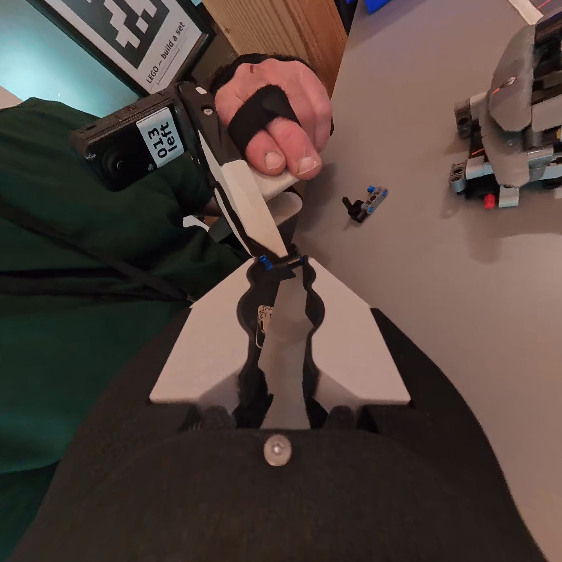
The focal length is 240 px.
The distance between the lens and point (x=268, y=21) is 49.9 cm.
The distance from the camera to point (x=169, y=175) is 36.4 cm.
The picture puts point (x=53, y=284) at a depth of 23.5 cm.
